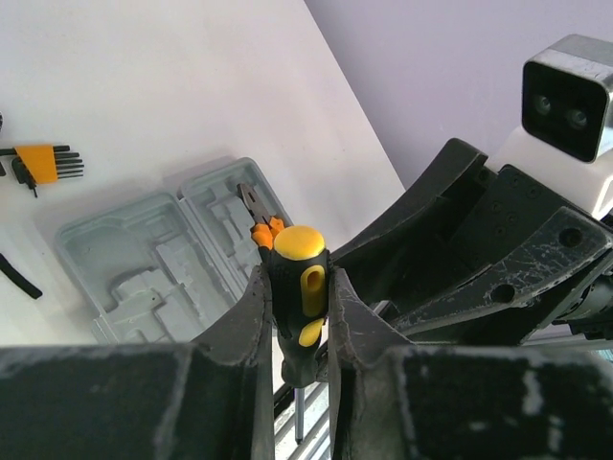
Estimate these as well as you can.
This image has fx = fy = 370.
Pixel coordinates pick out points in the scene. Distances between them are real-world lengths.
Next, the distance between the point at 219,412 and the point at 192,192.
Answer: About 15.6 in
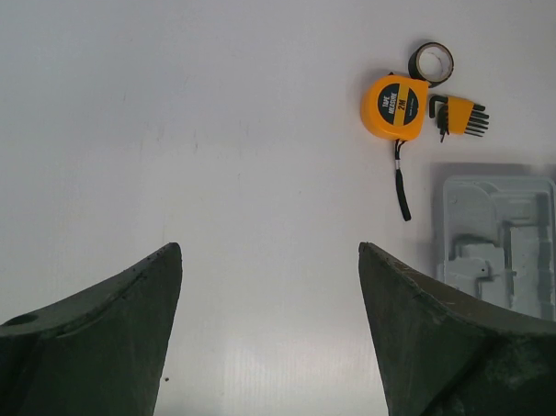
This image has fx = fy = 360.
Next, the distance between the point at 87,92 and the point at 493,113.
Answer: About 15.7 in
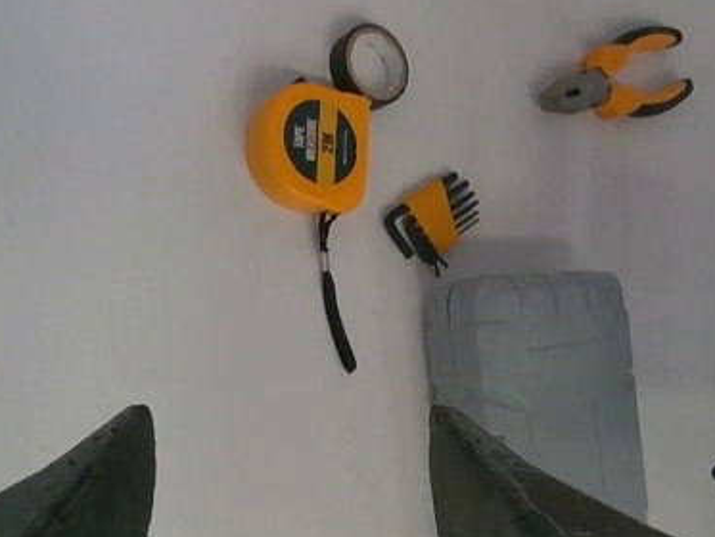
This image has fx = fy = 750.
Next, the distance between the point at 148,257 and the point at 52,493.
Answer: About 9.2 in
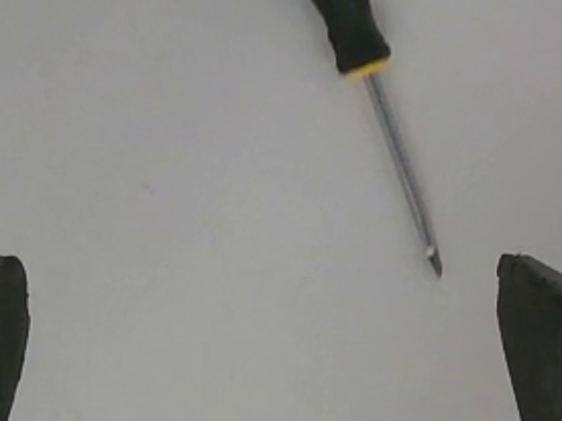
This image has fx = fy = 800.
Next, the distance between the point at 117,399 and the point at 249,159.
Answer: About 3.6 in
